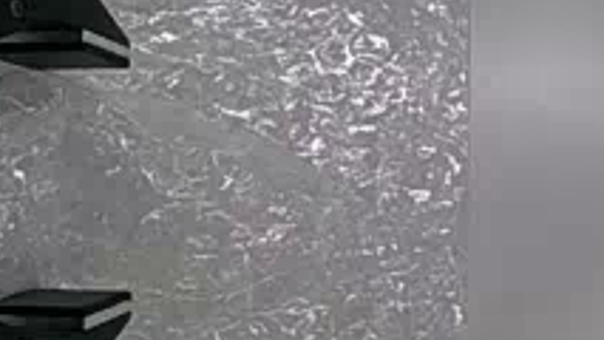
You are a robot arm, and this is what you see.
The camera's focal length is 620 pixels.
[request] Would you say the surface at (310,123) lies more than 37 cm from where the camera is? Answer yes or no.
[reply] No.
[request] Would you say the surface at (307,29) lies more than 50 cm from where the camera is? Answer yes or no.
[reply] No.
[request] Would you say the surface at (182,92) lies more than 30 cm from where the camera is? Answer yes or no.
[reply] No.
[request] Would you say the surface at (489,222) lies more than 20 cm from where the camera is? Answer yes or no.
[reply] Yes.
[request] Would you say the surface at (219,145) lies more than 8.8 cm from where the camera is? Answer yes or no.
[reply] Yes.
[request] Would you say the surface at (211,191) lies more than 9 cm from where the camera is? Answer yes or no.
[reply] Yes.
